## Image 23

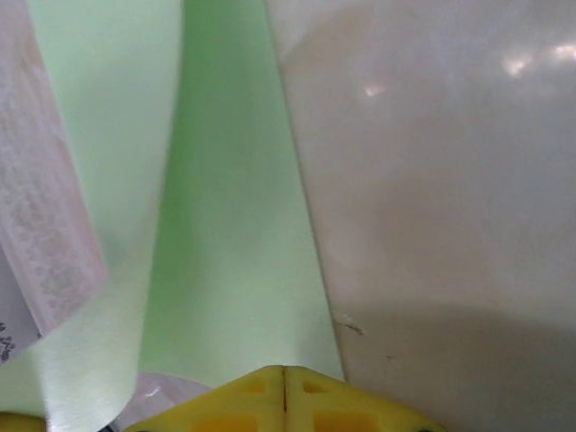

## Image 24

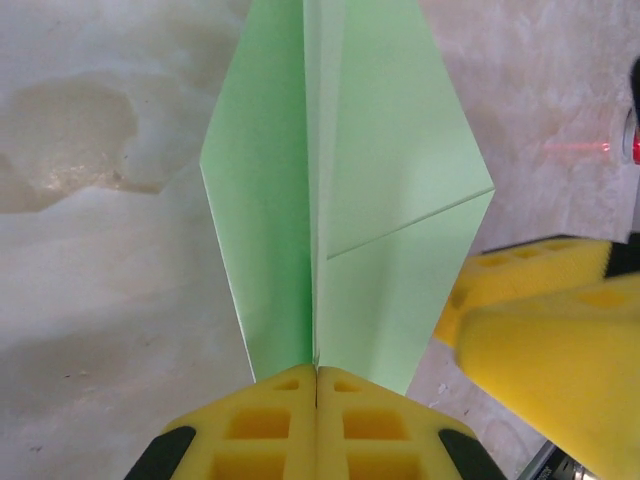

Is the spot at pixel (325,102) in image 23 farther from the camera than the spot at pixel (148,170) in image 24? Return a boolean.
False
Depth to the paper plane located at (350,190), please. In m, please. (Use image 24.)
0.092 metres.
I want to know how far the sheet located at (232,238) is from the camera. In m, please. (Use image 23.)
0.094 metres.
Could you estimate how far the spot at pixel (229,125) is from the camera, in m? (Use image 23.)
0.082 metres.
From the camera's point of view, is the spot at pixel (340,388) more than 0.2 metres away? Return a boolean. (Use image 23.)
False
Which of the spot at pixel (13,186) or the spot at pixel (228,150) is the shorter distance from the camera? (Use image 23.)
The spot at pixel (228,150).
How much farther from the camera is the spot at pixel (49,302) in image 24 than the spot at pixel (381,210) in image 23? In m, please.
0.026 metres.
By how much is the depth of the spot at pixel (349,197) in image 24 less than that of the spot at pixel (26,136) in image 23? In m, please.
0.123 metres.
